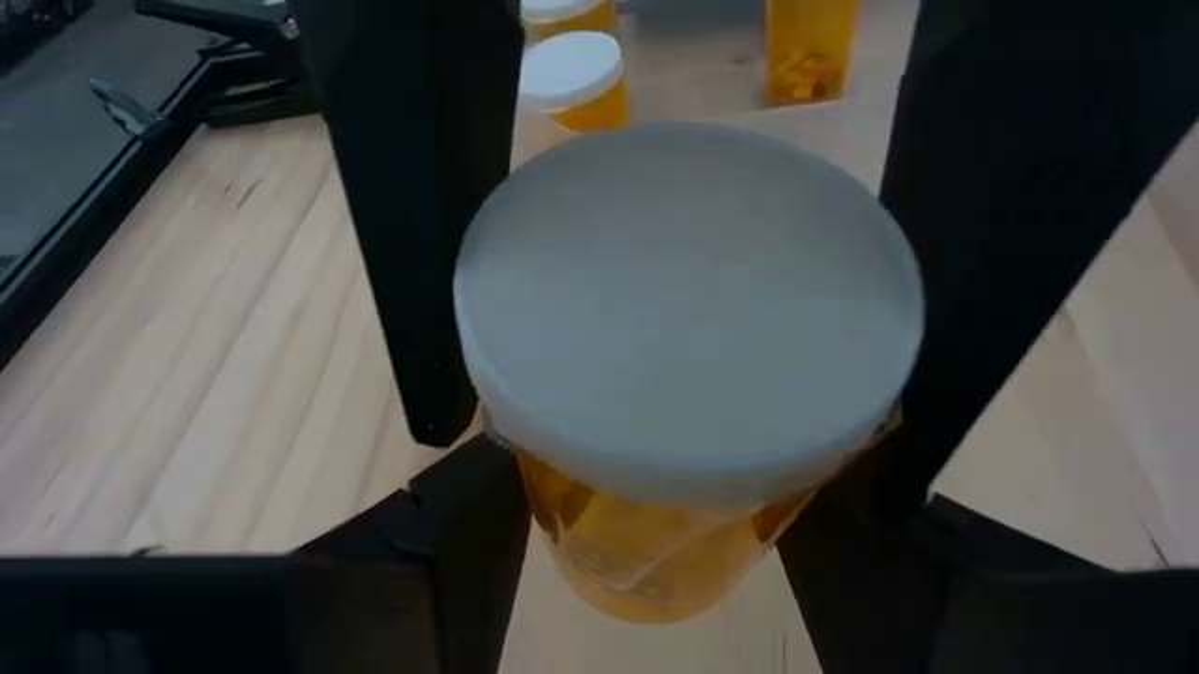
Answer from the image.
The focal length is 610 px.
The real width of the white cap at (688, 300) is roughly 1.8 in.
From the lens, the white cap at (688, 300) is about 2.4 in away.
